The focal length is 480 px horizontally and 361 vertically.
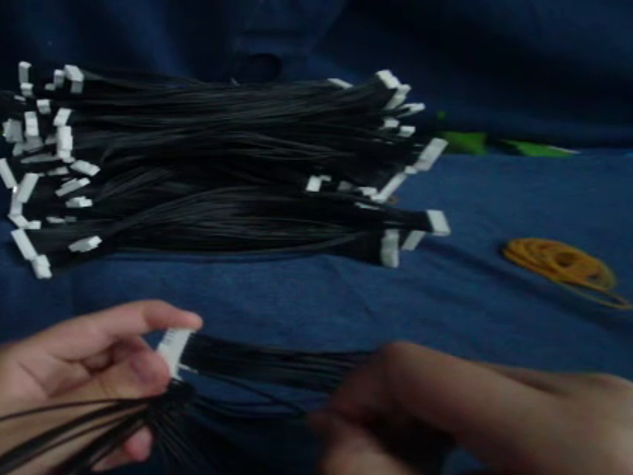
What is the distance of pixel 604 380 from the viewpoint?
0.533 feet

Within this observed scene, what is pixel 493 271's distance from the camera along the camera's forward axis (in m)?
0.44

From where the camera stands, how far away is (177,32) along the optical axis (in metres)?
0.41

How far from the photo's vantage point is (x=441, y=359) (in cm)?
16.1

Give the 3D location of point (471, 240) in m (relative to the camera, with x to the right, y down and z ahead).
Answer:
(0.110, 0.001, 0.480)

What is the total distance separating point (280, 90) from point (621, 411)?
1.127ft

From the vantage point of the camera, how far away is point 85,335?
0.17 meters

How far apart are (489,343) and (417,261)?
0.09 m

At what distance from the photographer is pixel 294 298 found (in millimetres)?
351

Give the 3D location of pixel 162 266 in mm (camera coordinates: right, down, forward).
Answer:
(-101, 30, 334)

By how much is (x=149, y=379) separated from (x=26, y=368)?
0.157 ft

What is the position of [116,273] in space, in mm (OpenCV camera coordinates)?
(-129, 36, 314)

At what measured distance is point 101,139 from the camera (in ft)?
1.06

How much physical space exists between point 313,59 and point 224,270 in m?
0.31

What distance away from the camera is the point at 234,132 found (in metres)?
0.37

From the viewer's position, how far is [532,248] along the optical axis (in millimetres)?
480

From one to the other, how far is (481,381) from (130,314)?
10.5cm

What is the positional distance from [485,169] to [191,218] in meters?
0.37
